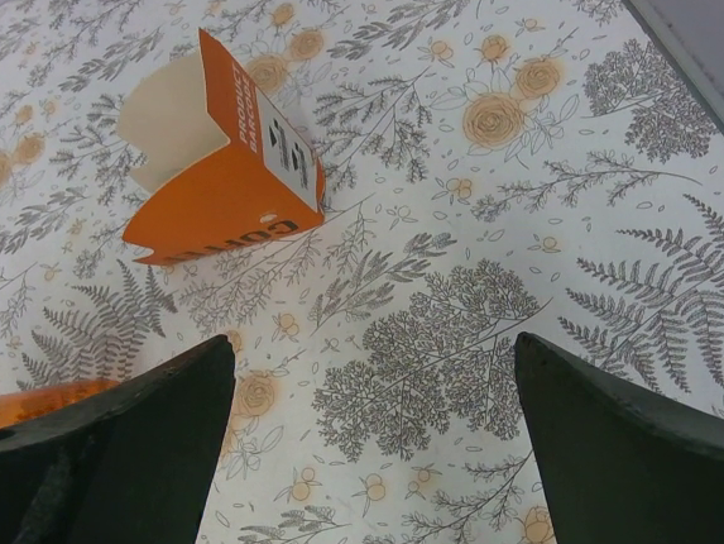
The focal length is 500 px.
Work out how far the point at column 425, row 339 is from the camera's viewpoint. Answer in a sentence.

The distance from the camera to the point at column 425, row 339 is 30.4 cm.

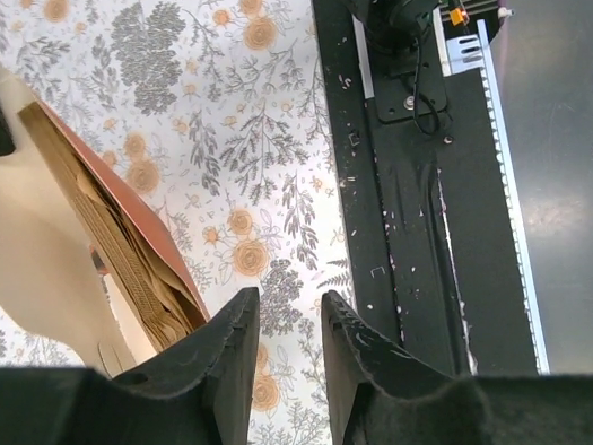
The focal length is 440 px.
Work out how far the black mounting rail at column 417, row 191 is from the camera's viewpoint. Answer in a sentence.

The distance from the camera to the black mounting rail at column 417, row 191 is 45.1 cm.

